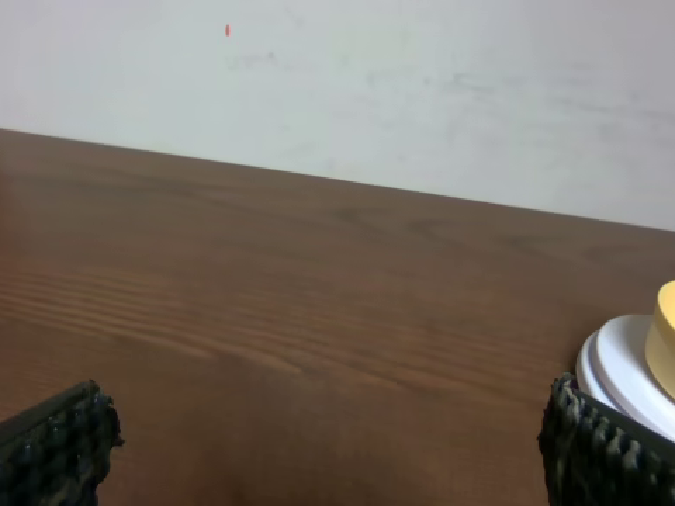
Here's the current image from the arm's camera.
lens-to-point x=90, y=446 distance: 0.089 m
farther from viewpoint point x=73, y=425 vs point x=11, y=281: point x=11, y=281
less depth (point x=131, y=34 vs point x=585, y=352): point x=585, y=352
lens-to-point x=345, y=360 distance: 0.334 m
point x=243, y=333 distance from lens: 0.344 m
